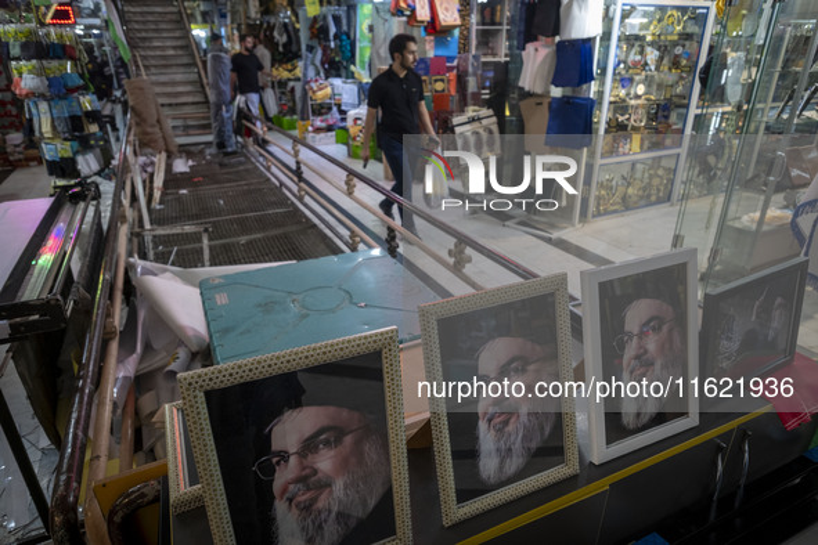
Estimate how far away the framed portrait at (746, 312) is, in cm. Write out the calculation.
Edges: (806, 260), (701, 382)
Real span ≈ 39.3 cm
Span in pixels = sqrt((806 - 701)^2 + (382 - 260)^2) = 161 px
Focal length ≈ 520 px
Depth = focal length * real span / span in pixels = 520 * 39.3 / 161 = 126.9 cm
